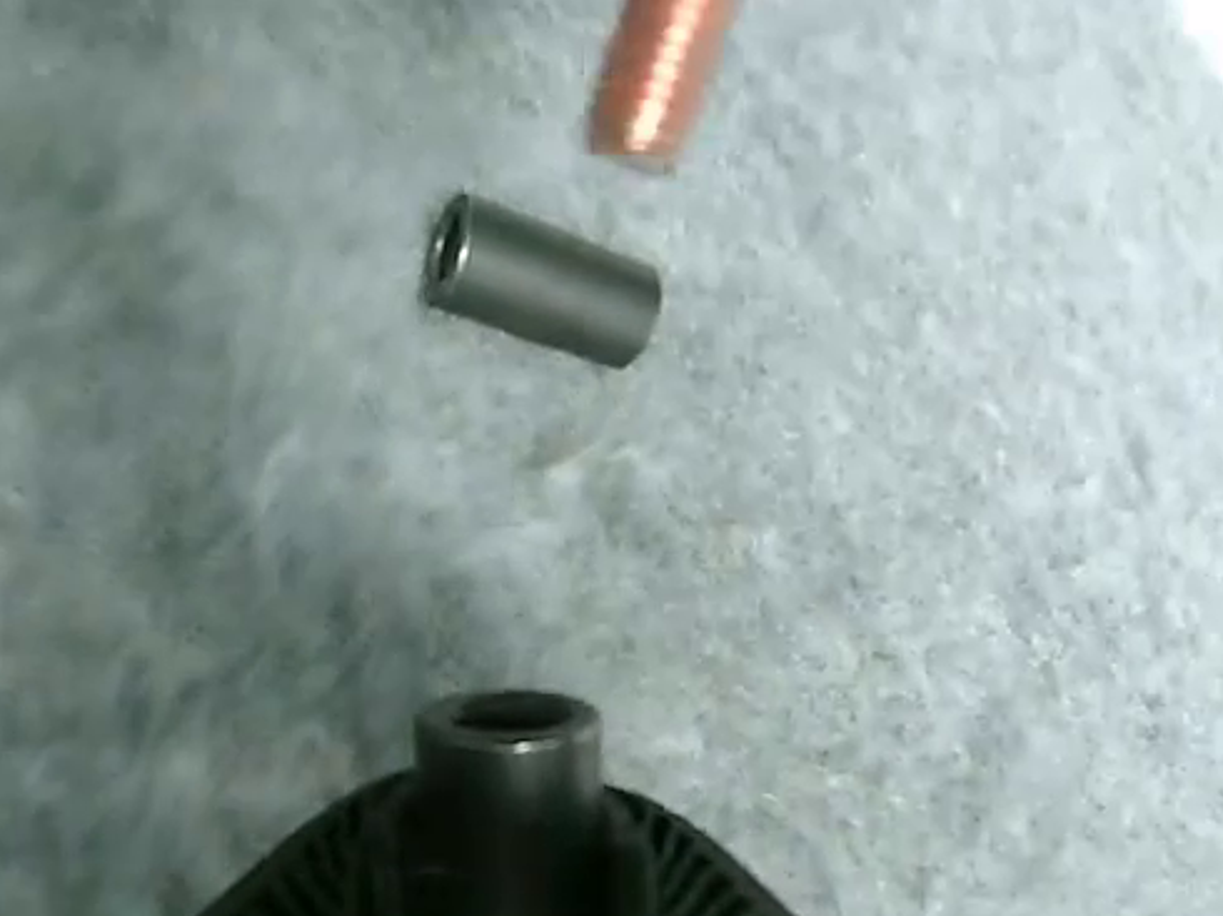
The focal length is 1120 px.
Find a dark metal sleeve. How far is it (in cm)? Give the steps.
Pixel: (507, 270)
Opposite edges: (430, 243), (653, 322)
Span in the image = √((653 − 430)² + (322 − 243)²) = 237 px
True span ≈ 3.5 cm
Depth = focal length × true span ÷ span in the image = 1120 × 3.5 ÷ 237 = 16.5 cm
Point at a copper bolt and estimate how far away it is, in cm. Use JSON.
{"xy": [662, 56], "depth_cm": 8.7}
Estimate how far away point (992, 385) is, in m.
0.23
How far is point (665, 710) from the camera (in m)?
0.16
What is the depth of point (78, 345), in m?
0.14
